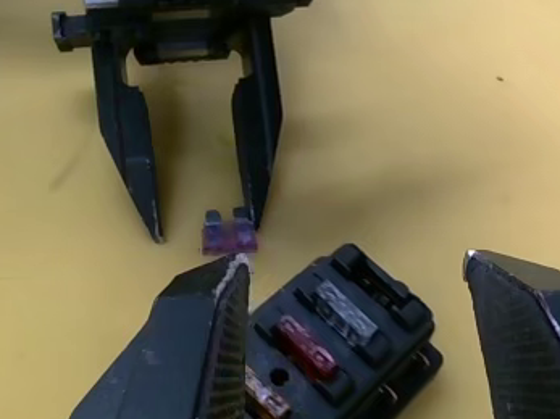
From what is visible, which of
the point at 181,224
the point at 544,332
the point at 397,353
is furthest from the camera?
the point at 181,224

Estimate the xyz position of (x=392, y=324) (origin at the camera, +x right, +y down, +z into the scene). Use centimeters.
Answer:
(3.1, 3.2, 17.4)

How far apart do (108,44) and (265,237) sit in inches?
3.40

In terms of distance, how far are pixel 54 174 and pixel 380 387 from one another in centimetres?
13.4

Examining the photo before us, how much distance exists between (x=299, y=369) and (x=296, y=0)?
0.404 feet

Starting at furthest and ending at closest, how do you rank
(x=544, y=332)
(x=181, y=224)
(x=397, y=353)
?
(x=181, y=224), (x=397, y=353), (x=544, y=332)

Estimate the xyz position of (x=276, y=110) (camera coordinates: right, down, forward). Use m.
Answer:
(-0.001, -0.036, 0.228)

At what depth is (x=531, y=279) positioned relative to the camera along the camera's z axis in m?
0.081

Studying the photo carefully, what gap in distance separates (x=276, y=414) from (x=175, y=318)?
95 mm

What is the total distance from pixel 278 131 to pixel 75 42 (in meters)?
0.076

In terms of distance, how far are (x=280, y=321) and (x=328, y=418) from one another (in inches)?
1.16

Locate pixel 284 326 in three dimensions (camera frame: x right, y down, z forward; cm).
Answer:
(0.1, 3.2, 17.4)

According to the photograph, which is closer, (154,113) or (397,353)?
(397,353)

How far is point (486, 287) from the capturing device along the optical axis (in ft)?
0.305

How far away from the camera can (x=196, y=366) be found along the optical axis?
68mm

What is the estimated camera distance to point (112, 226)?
0.213m

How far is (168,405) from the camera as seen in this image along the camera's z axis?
6.5cm

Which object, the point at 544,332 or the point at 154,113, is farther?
the point at 154,113

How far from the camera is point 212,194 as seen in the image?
0.746 ft

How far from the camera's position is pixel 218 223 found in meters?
0.216

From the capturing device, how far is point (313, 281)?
18.5 cm

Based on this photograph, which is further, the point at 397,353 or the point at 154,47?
the point at 154,47

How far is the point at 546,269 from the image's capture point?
8.5cm
